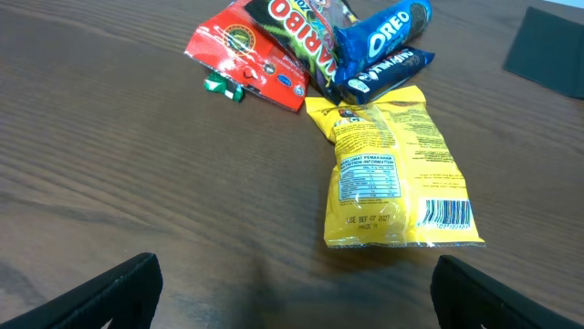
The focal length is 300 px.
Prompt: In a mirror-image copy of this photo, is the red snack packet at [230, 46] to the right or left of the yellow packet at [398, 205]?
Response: Right.

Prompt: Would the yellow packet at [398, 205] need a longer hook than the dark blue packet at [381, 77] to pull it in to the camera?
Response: No.

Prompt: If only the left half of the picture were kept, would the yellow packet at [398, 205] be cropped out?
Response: Yes.

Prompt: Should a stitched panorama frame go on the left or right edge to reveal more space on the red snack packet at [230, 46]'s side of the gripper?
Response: Left.

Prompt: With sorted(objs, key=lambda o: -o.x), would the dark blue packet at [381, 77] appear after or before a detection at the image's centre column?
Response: Before.

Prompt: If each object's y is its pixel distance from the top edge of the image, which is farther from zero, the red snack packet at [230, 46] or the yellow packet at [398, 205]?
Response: The yellow packet.

